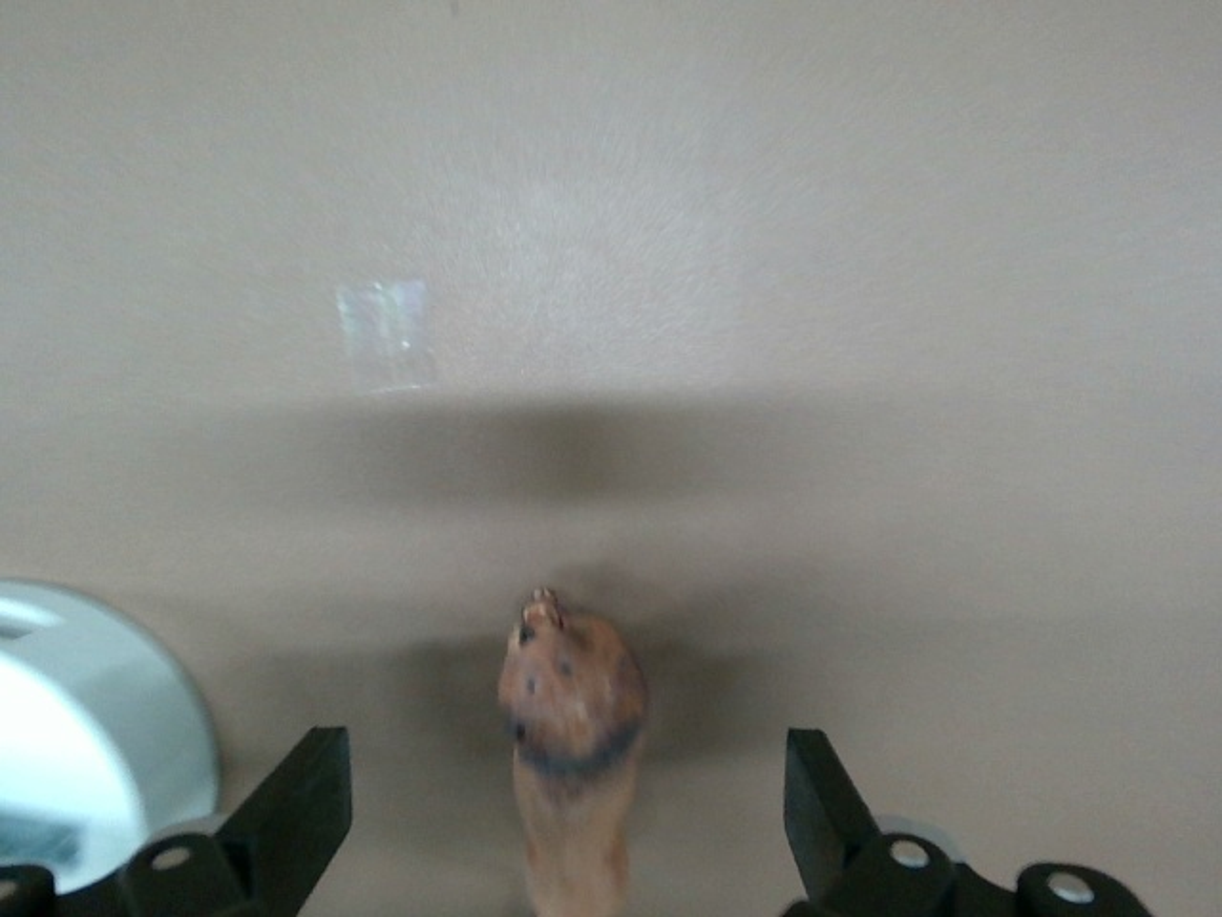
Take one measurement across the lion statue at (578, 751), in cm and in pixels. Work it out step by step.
Real size ≈ 2.8 cm
Opposite edges: (512, 751), (642, 751)
Size in pixels = 642 - 512 = 130 px
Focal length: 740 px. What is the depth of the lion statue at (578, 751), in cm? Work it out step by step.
Distance = focal length * real size / size in pixels = 740 * 2.8 / 130 = 15.9 cm
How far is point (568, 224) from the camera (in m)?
0.20
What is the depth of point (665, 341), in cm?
20.7
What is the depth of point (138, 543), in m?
0.21
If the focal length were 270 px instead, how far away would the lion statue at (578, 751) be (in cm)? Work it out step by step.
Distance = focal length * real size / size in pixels = 270 * 2.8 / 130 = 5.8 cm
